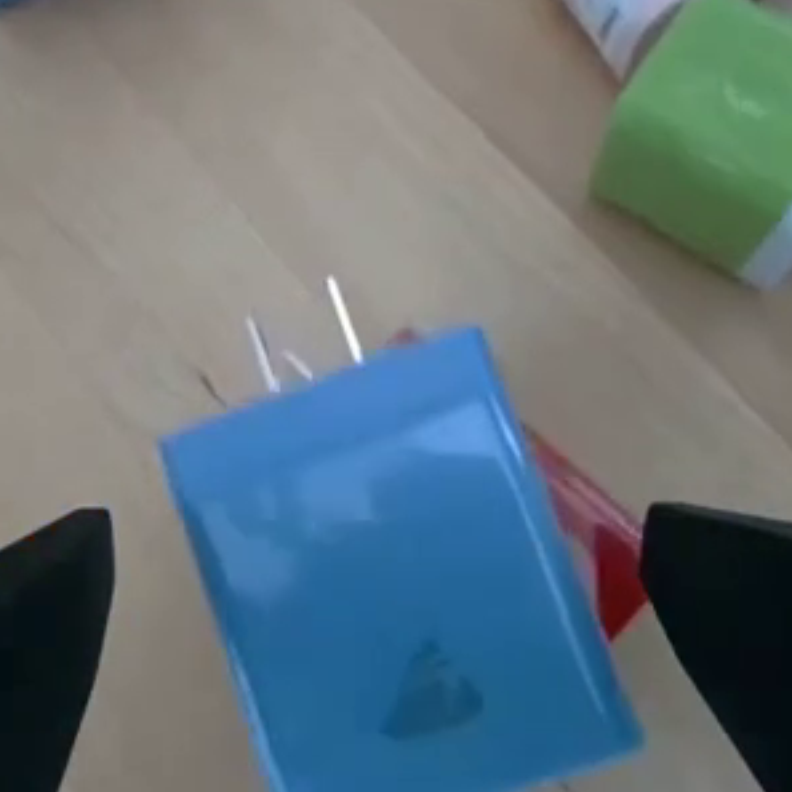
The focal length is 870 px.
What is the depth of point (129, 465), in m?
0.170
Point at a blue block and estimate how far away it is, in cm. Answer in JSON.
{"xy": [428, 692], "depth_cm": 10.1}
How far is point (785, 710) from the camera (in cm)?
8.3
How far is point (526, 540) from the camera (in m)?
0.102
